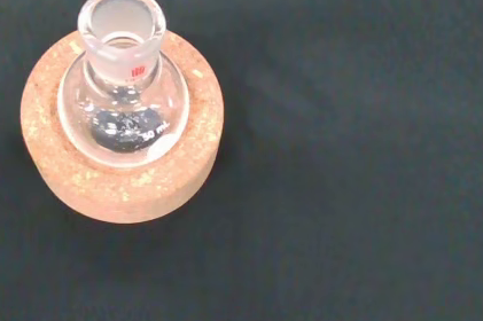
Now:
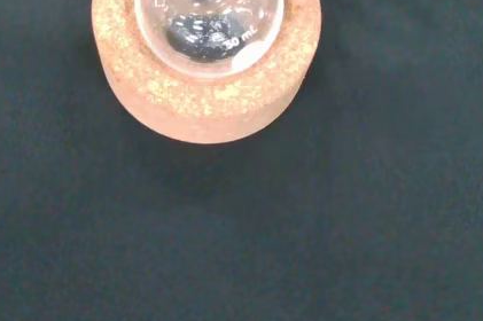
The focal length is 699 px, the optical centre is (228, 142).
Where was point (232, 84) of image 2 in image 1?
[147, 172]
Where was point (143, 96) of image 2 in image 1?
[68, 188]
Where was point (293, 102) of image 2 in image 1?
[207, 181]
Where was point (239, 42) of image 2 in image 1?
[154, 135]
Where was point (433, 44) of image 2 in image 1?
[328, 122]
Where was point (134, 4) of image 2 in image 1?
[58, 106]
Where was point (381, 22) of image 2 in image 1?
[282, 105]
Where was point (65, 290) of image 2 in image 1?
out of view
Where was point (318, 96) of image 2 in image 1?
[229, 174]
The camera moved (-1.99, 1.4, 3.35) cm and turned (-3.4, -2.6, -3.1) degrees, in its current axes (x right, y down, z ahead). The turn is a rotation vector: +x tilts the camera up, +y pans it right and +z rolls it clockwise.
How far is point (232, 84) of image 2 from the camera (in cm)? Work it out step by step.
In image 1: (147, 172)
Lens distortion: small
With the camera's turn undone = (147, 172) rotated by (3.4, 2.6, 3.1) degrees = (179, 127)
Disparity in x = 179 - 232 = -53 px
Pixels from centre = 179 - 228 = -49 px
Depth = (focal length * move right - pixels from centre * move ahead) / disparity = (699 * (-1.99) - (-49) * 3.35) / (-53) = (-1391.01 - (-164.15)) / (-53) = -1226.86 / (-53) = 23.1 cm
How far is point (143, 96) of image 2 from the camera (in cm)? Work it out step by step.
In image 1: (68, 188)
Lens distortion: small
With the camera's turn undone = (68, 188) rotated by (3.4, 2.6, 3.1) degrees = (100, 138)
Disparity in x = 100 - 143 = -43 px
Pixels from centre = 100 - 228 = -128 px
Depth = (focal length * move right - pixels from centre * move ahead) / disparity = (699 * (-1.99) - (-128) * 3.35) / (-43) = (-1391.01 - (-428.8)) / (-43) = -962.21 / (-43) = 22.4 cm
